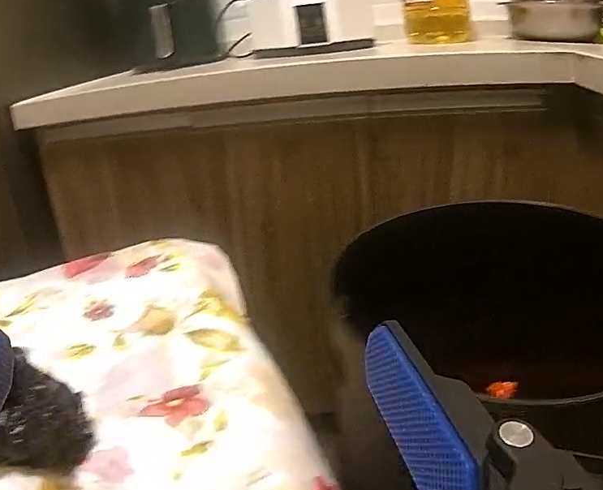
Looking at this photo, is the spot at (264,297) or the spot at (64,324) farther from where the picture was taken?
Answer: the spot at (264,297)
Please estimate how far the spot at (71,397) lies from the spot at (64,324).
Answer: 7.4in
Distance of the spot at (461,468) relative to the spot at (170,66)?
Answer: 42.1in
In terms of depth, which comes first from the camera: the spot at (118,291) or the spot at (170,66)?
Answer: the spot at (118,291)
Next, the distance between the spot at (264,297) and the spot at (118,291).
Answer: 18.6in
